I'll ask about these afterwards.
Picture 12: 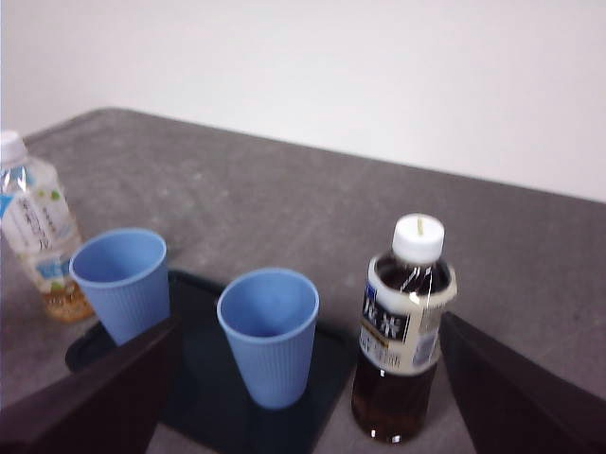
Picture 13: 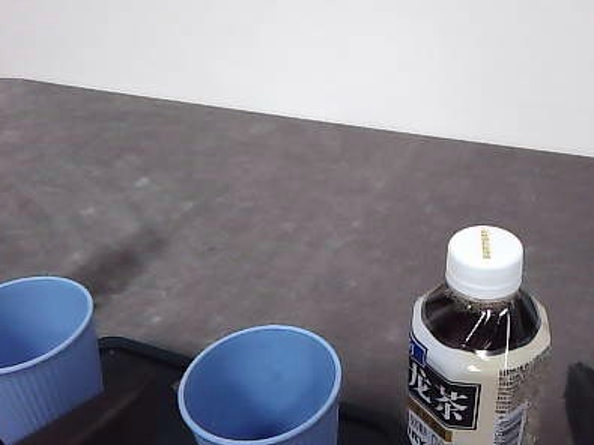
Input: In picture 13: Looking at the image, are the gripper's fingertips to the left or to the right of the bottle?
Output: left
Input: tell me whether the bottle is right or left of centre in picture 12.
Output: left
